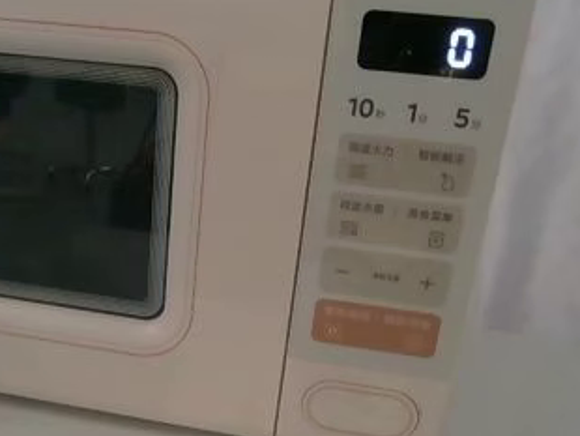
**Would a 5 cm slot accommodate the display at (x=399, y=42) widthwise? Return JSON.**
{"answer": true}

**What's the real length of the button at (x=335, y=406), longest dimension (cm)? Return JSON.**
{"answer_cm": 5.7}

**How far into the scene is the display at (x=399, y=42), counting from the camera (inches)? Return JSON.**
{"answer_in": 12.1}

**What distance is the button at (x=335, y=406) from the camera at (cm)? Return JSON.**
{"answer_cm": 37.4}

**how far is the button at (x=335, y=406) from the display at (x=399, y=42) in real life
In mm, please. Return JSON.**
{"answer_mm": 177}

